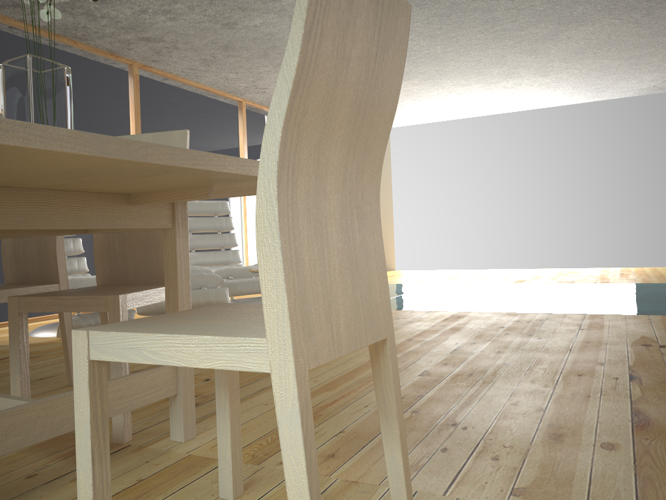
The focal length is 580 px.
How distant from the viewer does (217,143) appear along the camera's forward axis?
7.01 metres

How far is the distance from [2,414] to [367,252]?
0.87 metres

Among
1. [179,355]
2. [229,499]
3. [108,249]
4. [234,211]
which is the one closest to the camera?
[179,355]

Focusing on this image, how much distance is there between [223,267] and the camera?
4.92 m

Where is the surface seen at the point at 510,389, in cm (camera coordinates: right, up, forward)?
(65, -58, 212)

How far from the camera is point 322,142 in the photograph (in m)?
0.91

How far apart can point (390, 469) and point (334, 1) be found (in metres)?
0.83

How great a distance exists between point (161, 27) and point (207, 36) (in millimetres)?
423

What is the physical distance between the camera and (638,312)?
388 cm

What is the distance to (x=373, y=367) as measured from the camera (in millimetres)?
1100

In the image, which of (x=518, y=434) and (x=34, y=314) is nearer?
(x=518, y=434)

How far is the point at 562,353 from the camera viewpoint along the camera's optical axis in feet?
8.83

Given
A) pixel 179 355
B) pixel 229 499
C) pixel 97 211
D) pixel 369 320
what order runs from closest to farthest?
pixel 179 355 < pixel 369 320 < pixel 229 499 < pixel 97 211

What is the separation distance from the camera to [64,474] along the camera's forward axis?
4.86ft

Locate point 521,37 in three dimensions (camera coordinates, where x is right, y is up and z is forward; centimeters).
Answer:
(182, 188, 556)

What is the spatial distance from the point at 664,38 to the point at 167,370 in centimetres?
606

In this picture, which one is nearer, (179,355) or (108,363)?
(179,355)

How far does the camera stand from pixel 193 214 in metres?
5.04

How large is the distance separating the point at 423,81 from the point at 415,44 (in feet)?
4.48

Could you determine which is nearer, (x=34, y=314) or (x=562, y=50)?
(x=34, y=314)

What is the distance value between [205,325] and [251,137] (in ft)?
22.6

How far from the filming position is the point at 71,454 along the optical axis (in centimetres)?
163

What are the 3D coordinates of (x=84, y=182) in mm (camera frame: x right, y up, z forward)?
(-534, 107, 1238)
